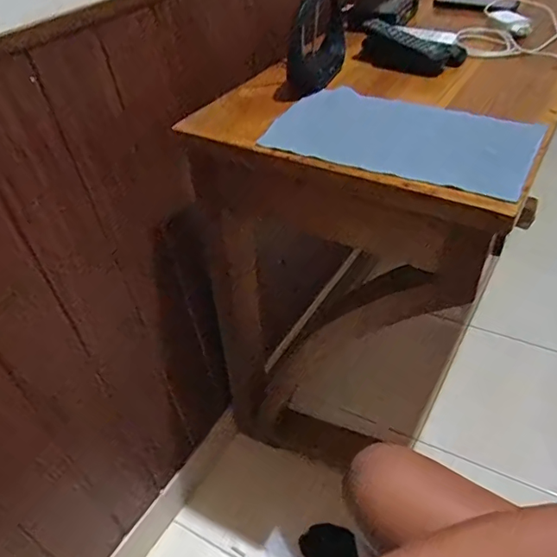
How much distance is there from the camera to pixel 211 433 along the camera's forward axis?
110.5cm

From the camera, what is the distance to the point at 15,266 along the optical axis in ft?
2.019

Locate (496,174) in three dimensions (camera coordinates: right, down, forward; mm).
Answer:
(322, -152, 738)

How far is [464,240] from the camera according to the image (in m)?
0.554

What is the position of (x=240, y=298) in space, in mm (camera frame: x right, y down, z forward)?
(-68, 37, 935)

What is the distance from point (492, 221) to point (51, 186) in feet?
1.665

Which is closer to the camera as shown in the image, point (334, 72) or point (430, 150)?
point (430, 150)

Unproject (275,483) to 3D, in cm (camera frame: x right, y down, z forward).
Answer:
(-0.7, 46.2, 113.9)

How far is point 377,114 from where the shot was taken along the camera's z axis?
0.717 meters

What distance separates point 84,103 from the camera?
0.648 m

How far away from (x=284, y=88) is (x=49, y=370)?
50.7cm

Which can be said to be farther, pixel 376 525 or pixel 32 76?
pixel 32 76

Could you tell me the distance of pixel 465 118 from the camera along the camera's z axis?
2.101 feet

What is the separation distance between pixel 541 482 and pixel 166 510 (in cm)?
96.5

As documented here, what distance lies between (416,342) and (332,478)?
35.1cm

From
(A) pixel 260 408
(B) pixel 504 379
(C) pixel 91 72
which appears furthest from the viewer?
(B) pixel 504 379

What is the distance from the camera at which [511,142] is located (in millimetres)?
658

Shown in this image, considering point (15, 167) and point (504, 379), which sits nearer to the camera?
point (15, 167)

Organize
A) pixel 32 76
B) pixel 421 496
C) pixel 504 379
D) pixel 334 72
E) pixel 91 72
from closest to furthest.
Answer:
pixel 421 496 < pixel 32 76 < pixel 91 72 < pixel 334 72 < pixel 504 379

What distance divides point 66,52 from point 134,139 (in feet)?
0.428

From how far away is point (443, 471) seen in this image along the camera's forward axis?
524 millimetres

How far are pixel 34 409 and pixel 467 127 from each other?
0.675 meters

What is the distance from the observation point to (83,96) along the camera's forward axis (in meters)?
0.646
